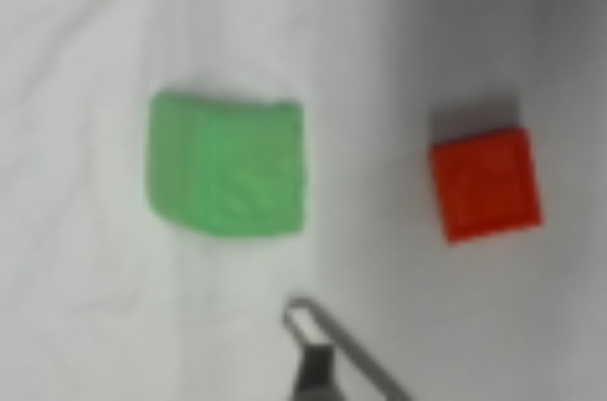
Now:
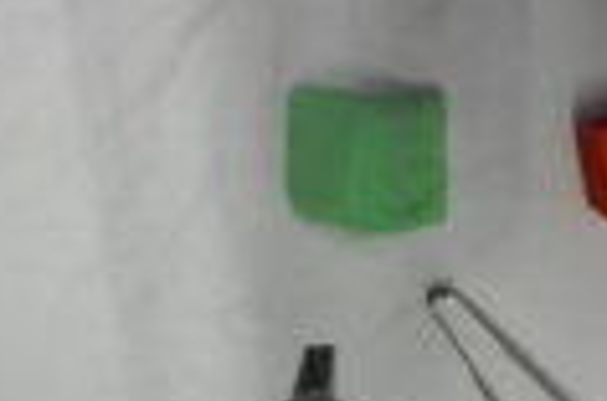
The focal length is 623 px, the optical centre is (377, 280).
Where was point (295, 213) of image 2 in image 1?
[157, 215]
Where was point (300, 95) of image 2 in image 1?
[164, 100]
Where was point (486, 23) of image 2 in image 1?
[343, 42]
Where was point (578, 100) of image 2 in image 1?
[433, 121]
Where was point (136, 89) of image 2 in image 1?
[13, 85]
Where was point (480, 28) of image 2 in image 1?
[338, 46]
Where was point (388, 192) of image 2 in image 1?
[232, 196]
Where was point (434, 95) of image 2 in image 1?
[291, 108]
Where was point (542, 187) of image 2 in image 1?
[399, 204]
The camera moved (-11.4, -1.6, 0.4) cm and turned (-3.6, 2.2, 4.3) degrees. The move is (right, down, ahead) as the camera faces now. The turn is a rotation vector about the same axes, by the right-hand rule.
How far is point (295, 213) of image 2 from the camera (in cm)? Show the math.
Same point in image 1: (157, 215)
Lens distortion: small
Without the rotation = (157, 215) rotated by (3.6, -2.2, -4.3) degrees = (122, 192)
Disparity in x = 122 - 295 = -173 px
Pixels from centre = 122 - 377 = -255 px
Depth = (focal length * move right - pixels from centre * move ahead) / disparity = (623 * (-11.4) - (-255) * 0.4) / (-173) = (-7102.2 - (-102)) / (-173) = -7000.2 / (-173) = 40.5 cm
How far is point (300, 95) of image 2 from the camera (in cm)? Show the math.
Same point in image 1: (164, 100)
Lens distortion: small
Without the rotation = (164, 100) rotated by (3.6, -2.2, -4.3) degrees = (117, 72)
Disparity in x = 117 - 300 = -183 px
Pixels from centre = 117 - 377 = -260 px
Depth = (focal length * move right - pixels from centre * move ahead) / disparity = (623 * (-11.4) - (-260) * 0.4) / (-183) = (-7102.2 - (-104)) / (-183) = -6998.2 / (-183) = 38.2 cm
